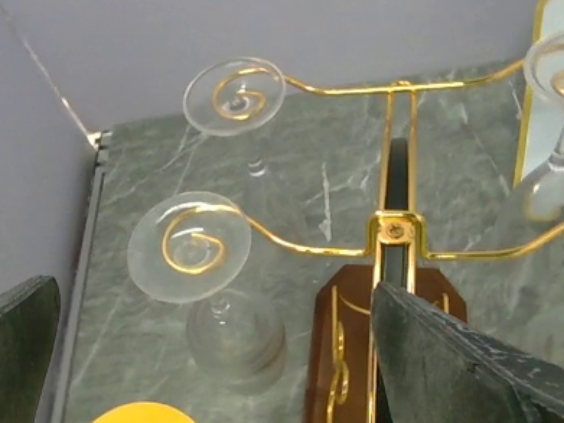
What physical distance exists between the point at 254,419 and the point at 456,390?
1.475 ft

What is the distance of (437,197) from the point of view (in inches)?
24.26

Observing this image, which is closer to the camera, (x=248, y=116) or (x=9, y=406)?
(x=9, y=406)

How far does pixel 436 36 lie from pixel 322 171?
0.205m

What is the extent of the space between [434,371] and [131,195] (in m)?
0.620

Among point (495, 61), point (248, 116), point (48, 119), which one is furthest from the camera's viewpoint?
point (495, 61)

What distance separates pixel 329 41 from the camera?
675 mm

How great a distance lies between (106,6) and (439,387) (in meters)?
0.607

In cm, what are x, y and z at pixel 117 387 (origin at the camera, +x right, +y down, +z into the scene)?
(-16.6, 17.7, 55.1)

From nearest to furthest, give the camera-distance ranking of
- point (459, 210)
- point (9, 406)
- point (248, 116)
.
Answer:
point (9, 406), point (248, 116), point (459, 210)

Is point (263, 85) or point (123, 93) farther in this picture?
point (123, 93)

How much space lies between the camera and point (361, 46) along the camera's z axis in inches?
26.97

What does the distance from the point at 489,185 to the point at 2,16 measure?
55.4 centimetres

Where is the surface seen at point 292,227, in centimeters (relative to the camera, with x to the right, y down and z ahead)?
(1.0, 1.7, 61.5)

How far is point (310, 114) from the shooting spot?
2.334 ft

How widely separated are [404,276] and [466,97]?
0.485 metres

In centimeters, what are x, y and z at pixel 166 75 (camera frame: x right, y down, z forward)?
(-14.4, -16.9, 69.7)

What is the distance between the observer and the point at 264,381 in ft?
1.279

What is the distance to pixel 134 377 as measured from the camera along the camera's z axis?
55.4 centimetres

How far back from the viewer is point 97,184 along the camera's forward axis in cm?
71.4

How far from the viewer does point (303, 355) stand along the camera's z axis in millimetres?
540

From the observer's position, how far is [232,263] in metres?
0.291
